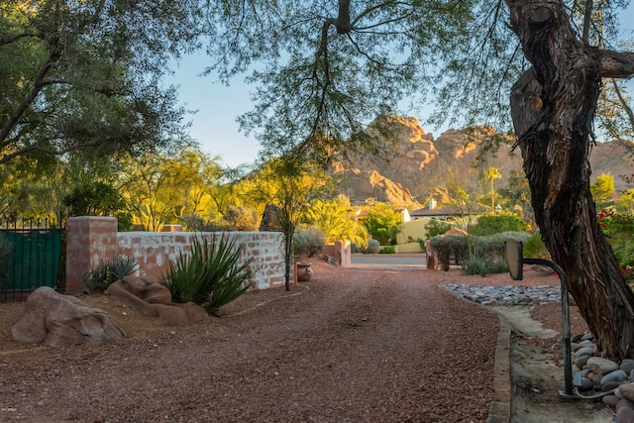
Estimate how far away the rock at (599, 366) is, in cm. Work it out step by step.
Edges: (586, 360), (617, 369)
Real size ≈ 28.4 cm
Size in the image = √((617 - 586)² + (369 - 360)²) = 32 px
Focal length ≈ 510 px
Depth = focal length · real size / size in the image = 510 · 28.4 / 32 = 452.6 cm
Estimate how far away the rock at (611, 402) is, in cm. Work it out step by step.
Edges: (603, 397), (617, 404)
Real size ≈ 12.2 cm
Size in the image = √((617 - 603)² + (404 - 397)²) = 16 px
Depth = focal length · real size / size in the image = 510 · 12.2 / 16 = 388.9 cm
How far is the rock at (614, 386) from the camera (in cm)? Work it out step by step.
Edges: (603, 388), (624, 382)
Real size ≈ 18.6 cm
Size in the image = √((624 - 603)² + (388 - 382)²) = 22 px
Depth = focal length · real size / size in the image = 510 · 18.6 / 22 = 431.2 cm
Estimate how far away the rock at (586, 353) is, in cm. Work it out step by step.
Edges: (574, 353), (596, 350)
Real size ≈ 22.6 cm
Size in the image = √((596 - 574)² + (353 - 350)²) = 22 px
Depth = focal length · real size / size in the image = 510 · 22.6 / 22 = 523.9 cm
